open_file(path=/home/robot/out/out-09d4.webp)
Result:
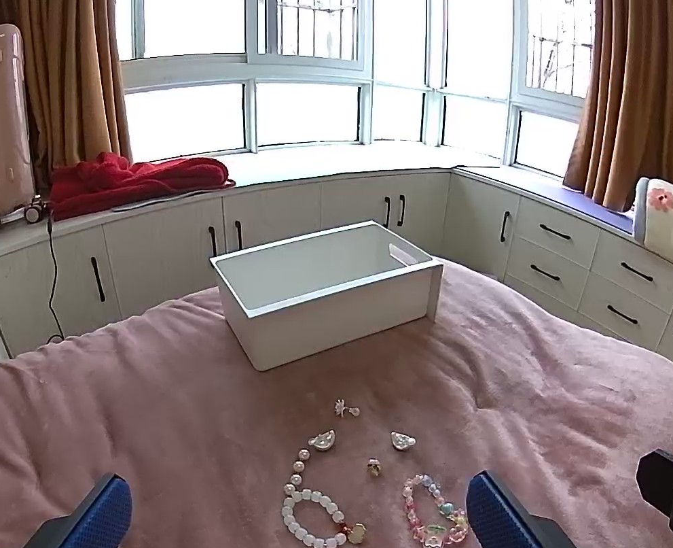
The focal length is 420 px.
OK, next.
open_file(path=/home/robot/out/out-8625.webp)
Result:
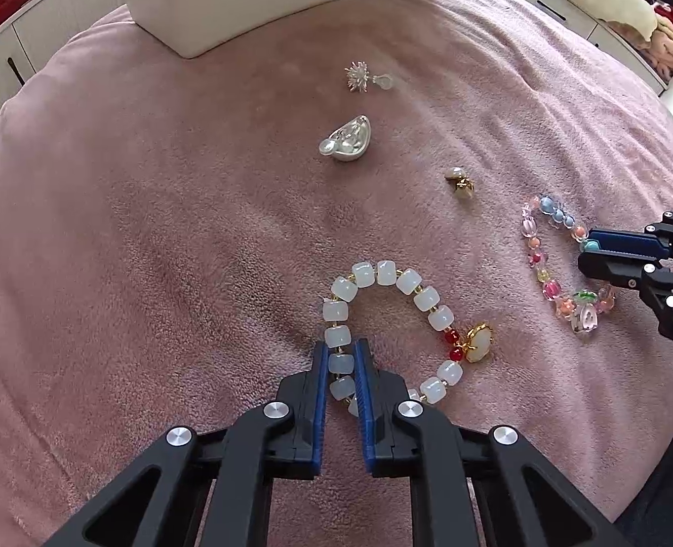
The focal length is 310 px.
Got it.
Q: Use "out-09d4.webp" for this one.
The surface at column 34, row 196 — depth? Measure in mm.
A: 1006
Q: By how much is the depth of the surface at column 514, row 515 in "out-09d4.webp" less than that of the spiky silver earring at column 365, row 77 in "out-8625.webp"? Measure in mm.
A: 77
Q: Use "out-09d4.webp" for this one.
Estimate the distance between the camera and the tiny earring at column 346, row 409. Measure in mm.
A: 463
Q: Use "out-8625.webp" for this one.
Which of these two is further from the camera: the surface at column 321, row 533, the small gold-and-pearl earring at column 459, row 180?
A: small gold-and-pearl earring at column 459, row 180
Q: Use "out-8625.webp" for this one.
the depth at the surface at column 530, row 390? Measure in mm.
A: 121
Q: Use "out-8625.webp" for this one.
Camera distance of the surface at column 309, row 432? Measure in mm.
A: 69
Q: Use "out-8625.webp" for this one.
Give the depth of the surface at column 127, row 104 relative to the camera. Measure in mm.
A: 148
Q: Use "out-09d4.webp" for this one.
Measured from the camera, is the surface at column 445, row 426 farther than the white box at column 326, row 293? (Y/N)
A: N
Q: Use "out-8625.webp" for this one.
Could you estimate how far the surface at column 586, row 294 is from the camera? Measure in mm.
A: 136
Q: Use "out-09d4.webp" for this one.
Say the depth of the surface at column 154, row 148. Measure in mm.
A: 1601
